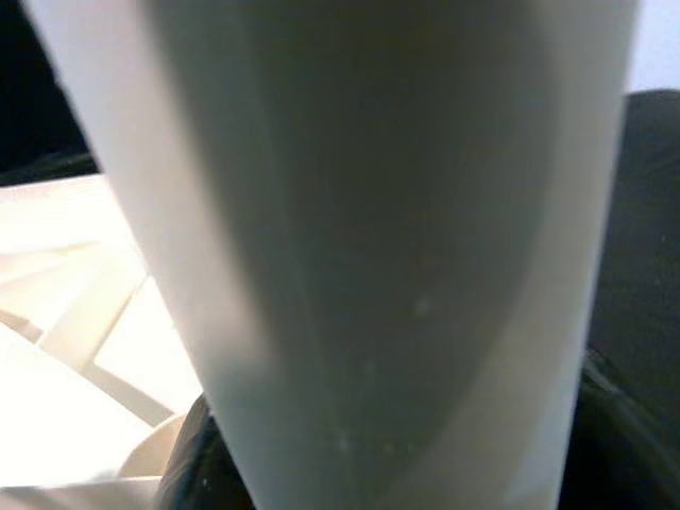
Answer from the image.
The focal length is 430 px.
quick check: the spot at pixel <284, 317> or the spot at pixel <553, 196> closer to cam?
the spot at pixel <284, 317>

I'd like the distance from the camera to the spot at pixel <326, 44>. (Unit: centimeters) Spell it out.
four centimetres

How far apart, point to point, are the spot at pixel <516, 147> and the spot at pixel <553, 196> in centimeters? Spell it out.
three centimetres

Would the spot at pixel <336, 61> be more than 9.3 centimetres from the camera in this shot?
no

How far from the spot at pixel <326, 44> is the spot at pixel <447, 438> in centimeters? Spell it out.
five centimetres

